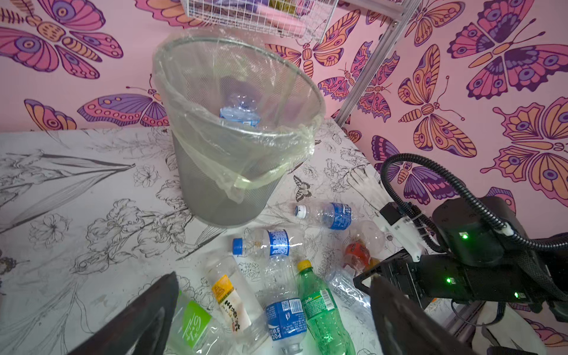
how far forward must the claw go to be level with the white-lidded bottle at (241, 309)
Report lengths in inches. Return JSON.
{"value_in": 5.1}
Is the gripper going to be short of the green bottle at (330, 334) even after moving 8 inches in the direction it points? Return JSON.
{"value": false}
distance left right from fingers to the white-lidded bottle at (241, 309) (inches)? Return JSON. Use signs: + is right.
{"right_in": -2.1}
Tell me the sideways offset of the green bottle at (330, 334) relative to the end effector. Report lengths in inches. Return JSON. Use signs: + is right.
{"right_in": 3.7}
